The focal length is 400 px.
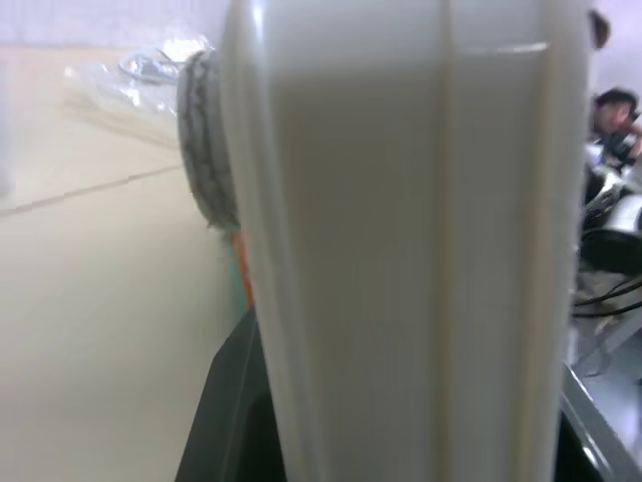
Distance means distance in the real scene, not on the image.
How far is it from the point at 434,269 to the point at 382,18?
0.115ft

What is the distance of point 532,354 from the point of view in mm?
60

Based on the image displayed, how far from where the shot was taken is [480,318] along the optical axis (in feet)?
0.193

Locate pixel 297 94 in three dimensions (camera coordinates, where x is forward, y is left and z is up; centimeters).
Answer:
(5.2, 0.3, 2.0)

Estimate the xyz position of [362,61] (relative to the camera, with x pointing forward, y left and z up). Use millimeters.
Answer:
(52, -6, 24)

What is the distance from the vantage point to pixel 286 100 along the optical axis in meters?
0.053

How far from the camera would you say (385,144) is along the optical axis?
5.3 cm

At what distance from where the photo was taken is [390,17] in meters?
0.052

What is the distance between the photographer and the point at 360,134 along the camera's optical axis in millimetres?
53

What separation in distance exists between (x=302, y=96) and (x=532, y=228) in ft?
0.120

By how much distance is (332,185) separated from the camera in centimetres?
5.5

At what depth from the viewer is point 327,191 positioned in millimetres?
55

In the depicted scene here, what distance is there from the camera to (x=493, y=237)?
0.184 feet

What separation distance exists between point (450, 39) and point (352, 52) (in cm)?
1.3

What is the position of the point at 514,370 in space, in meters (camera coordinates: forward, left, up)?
(0.061, -0.030, -0.020)
